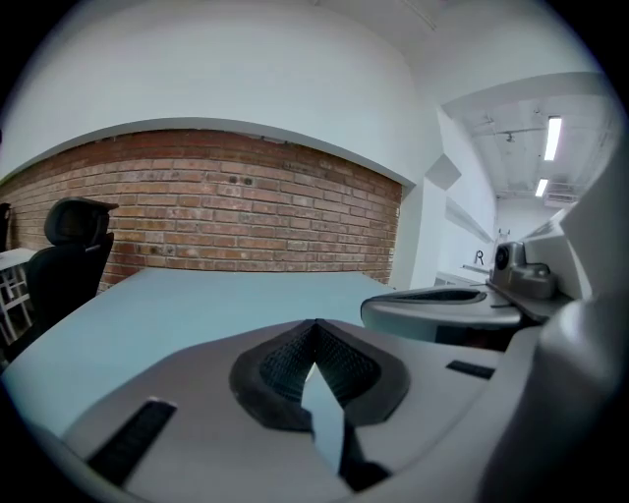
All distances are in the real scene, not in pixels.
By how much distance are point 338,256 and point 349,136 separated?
2.142 feet

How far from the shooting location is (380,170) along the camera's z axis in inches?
30.60

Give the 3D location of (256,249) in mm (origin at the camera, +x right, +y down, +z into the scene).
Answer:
(-277, -1, 677)

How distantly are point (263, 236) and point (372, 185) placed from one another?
0.737 m

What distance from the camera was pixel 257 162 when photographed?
2.005ft

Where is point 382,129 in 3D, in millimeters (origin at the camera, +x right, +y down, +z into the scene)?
(401, -704, 678)

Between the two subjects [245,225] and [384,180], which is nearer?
[245,225]

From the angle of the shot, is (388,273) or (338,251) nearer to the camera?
(338,251)

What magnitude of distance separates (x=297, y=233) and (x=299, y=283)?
255 millimetres

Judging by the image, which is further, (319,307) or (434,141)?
(434,141)

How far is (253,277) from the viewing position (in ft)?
2.046

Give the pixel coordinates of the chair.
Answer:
(69, 256)

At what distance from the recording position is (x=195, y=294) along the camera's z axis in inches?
15.61

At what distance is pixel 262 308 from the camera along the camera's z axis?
40.5 cm

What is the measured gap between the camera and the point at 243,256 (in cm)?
65.9

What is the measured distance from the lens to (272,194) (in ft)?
2.183

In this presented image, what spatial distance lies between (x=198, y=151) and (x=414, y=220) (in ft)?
4.247

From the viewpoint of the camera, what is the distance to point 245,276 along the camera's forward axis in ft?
2.029
